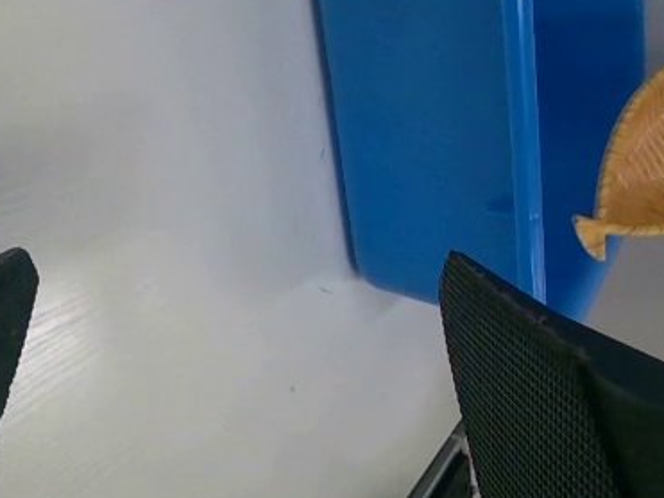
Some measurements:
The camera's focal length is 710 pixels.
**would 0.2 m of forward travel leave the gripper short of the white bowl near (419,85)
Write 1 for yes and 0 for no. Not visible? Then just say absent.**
absent

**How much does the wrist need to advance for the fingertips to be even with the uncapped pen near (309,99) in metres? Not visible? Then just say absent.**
absent

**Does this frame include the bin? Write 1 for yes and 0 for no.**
1

